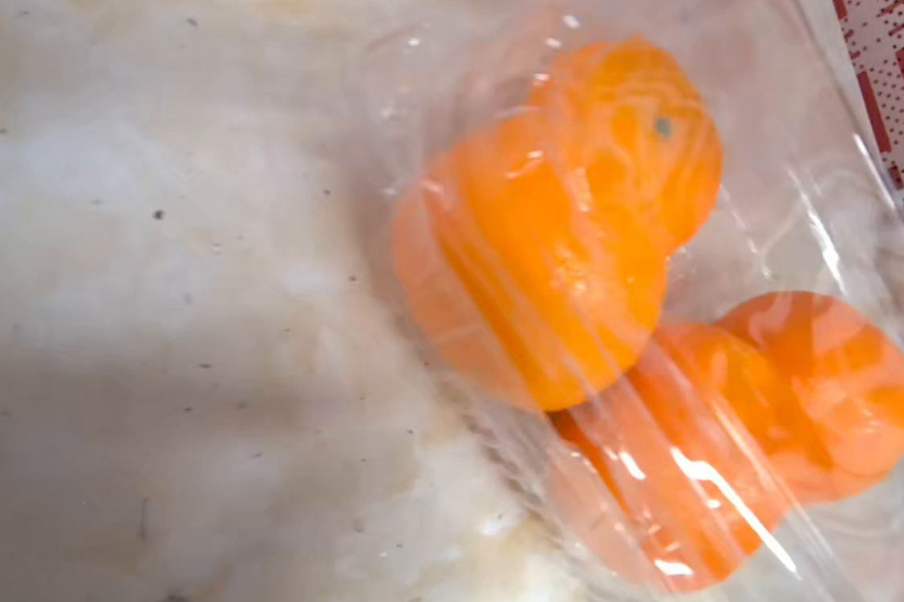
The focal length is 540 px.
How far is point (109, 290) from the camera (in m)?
0.132
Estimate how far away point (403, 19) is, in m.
0.196
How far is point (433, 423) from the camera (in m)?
0.171
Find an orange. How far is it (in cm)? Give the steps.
Pixel: (632, 139)
Endpoints: (573, 49), (695, 232)
Size in the image = sqrt((695 - 573)**2 + (232 - 49)**2) = 220 px
Physical size ~ 6.0 cm
Distance = focal length * physical size / size in the image = 540 * 6.0 / 220 = 14.7 cm
